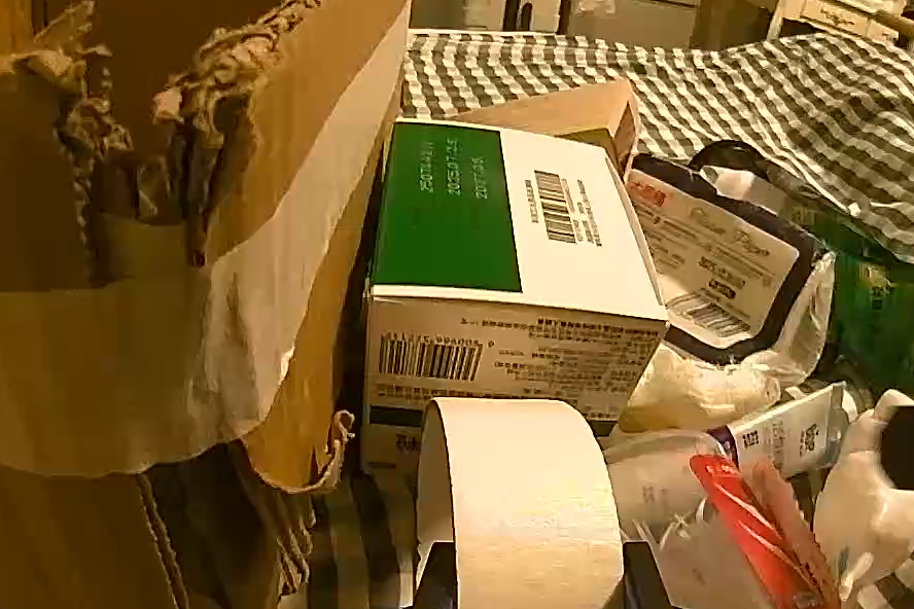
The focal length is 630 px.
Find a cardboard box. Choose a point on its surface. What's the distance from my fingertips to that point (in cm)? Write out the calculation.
Where the fingertips would meet: pixel (542, 553), depth ≈ 13.1 cm
Cardboard box: pixel (512, 264), depth ≈ 15.3 cm
Forward = object depth − fingertip depth = 15.3 − 13.1 = 2.2 cm
Right of the fingertips ≈ -0.8 cm
Down from the fingertips ≈ -6.5 cm
Distance = √(forward² + right² + down²) = √(2.2² + (-0.8)² + (-6.5)²) = 6.9 cm
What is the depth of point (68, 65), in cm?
4.0
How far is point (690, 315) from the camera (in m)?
0.232
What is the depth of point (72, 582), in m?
0.084
